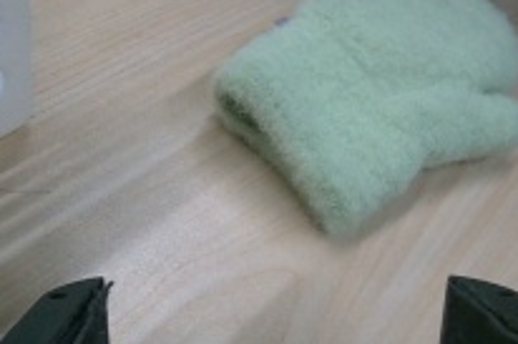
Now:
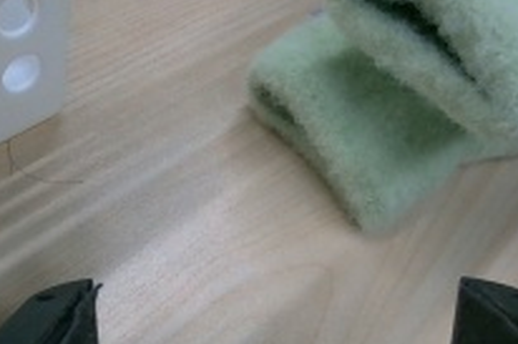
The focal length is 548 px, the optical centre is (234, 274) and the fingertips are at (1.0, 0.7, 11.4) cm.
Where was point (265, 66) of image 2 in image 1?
[229, 75]
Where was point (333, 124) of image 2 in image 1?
[295, 131]
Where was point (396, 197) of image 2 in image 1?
[359, 201]
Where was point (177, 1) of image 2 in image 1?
[145, 11]
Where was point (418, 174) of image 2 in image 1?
[381, 179]
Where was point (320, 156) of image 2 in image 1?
[284, 163]
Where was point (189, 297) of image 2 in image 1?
[157, 304]
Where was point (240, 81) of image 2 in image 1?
[206, 89]
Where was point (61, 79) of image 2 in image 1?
[26, 91]
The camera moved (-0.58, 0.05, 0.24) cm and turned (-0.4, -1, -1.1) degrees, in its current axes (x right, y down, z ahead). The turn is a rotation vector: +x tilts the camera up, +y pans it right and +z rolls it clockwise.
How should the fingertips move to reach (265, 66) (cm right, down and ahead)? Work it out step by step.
Match in image 1: (229, 75)
Lens distortion: small
With the camera's turn undone = (229, 75) rotated by (0.4, 1, 1.1) degrees = (242, 71)
Shift in x = 242 − 265 = -23 px
Pixels from centre = 242 − 234 = 8 px
Depth = (focal length × move right − pixels from centre × move ahead) ÷ shift = (548 × (-0.58) − 8 × 0.24) ÷ (-23) = (-317.84 − 1.92) ÷ (-23) = -319.76 ÷ (-23) = 13.9 cm
Right of the camera = (x − centre x) × depth ÷ focal length = (265 − 234) × 13.9 ÷ 548 = 0.8 cm
Down from the camera = (y − centre y) × depth ÷ focal length = (66 − 274) × 13.9 ÷ 548 = -5.3 cm
Offset = (right, down, depth) − fingertips = (0.8, -5.3, 13.9) − (1.0, 0.7, 11.4) = (-0.2, -6.0, 2.5) cm
Between the fingers? no
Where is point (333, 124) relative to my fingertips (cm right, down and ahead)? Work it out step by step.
Match in image 1: (295, 131)
Lens distortion: small
With the camera's turn undone = (295, 131) rotated by (0.4, 1, 1.1) degrees = (308, 128)
Shift in x = 308 − 333 = -25 px
Pixels from centre = 308 − 234 = 74 px
Depth = (focal length × move right − pixels from centre × move ahead) ÷ shift = (548 × (-0.58) − 74 × 0.24) ÷ (-25) = (-317.84 − 17.76) ÷ (-25) = -335.6 ÷ (-25) = 13.4 cm
Right of the camera = (x − centre x) × depth ÷ focal length = (333 − 234) × 13.4 ÷ 548 = 2.4 cm
Down from the camera = (y − centre y) × depth ÷ focal length = (124 − 274) × 13.4 ÷ 548 = -3.7 cm
Offset = (right, down, depth) − fingertips = (2.4, -3.7, 13.4) − (1.0, 0.7, 11.4) = (1.4, -4.4, 2.0) cm
Between the fingers? no
